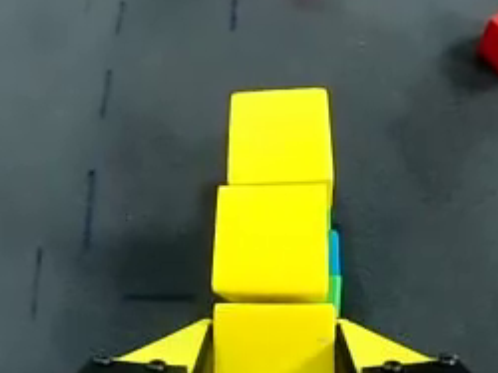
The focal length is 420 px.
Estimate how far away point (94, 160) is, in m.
0.230
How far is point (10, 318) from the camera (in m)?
0.195
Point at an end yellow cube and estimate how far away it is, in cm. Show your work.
Location: (281, 128)
Edge pixels: (230, 146), (331, 146)
Apparent size = 331 - 230 = 101 px
Real size ~ 3.0 cm
Depth = focal length * real size / apparent size = 420 * 3.0 / 101 = 12.5 cm
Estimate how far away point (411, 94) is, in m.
0.227
